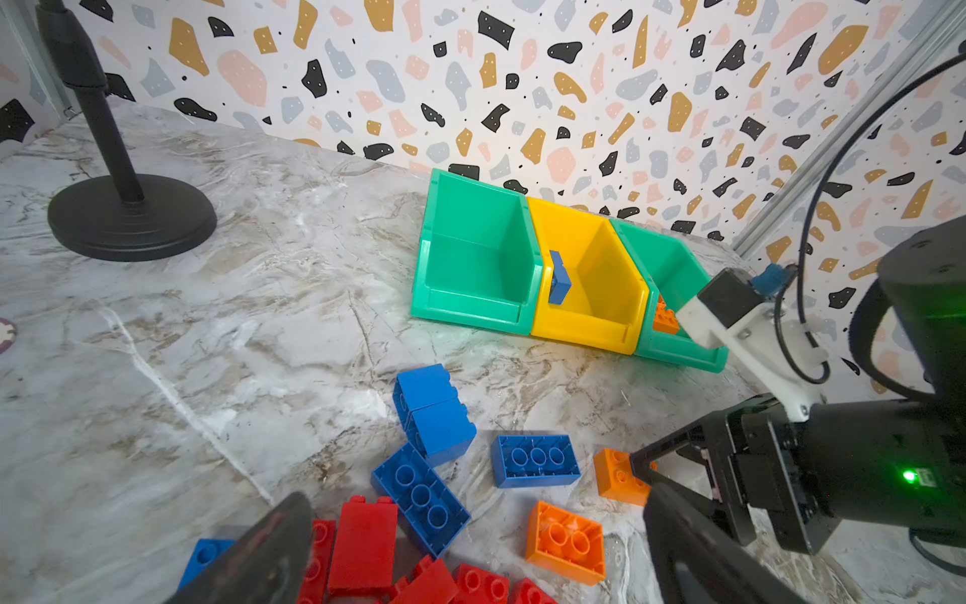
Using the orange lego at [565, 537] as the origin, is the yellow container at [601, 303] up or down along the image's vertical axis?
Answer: Up.
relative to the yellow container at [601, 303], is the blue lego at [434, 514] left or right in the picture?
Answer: Left.
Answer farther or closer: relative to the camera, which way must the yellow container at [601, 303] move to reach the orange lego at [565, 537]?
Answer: Closer.
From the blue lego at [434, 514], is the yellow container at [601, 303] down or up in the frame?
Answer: Up.
